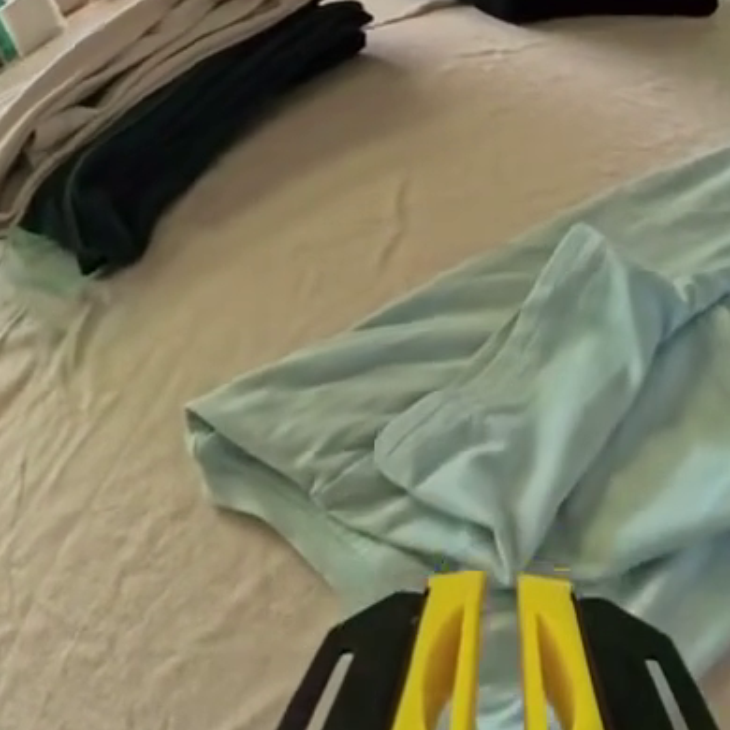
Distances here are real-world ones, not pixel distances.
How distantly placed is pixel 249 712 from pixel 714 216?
15.31 inches

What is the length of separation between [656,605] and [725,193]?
29.8 centimetres

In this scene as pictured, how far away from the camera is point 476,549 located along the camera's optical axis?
19.7cm

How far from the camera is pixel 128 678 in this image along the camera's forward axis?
0.688 ft

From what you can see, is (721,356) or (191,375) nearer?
(721,356)

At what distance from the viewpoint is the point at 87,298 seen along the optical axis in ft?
1.232

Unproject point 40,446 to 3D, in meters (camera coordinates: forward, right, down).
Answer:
(0.308, -0.204, 0.031)

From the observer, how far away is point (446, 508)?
0.688 ft

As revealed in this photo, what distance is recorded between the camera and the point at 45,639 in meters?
0.233

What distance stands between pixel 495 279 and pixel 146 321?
21.4cm

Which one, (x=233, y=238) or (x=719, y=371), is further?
(x=233, y=238)

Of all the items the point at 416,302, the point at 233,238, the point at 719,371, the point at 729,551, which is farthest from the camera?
the point at 233,238

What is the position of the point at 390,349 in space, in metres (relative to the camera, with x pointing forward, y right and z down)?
(0.274, 0.012, -0.008)

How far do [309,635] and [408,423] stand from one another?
10.3cm

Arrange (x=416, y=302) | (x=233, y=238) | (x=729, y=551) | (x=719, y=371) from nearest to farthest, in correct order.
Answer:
(x=729, y=551) < (x=719, y=371) < (x=416, y=302) < (x=233, y=238)

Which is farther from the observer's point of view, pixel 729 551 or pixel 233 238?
pixel 233 238

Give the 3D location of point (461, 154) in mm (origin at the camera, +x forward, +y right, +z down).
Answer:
(385, 61, -156)

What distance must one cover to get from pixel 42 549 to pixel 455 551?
23.2 cm

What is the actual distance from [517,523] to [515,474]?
0.022m

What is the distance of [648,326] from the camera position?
0.775ft

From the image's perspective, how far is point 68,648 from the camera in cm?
22.6

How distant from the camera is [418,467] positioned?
0.224 metres

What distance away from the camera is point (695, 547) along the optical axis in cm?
17.4
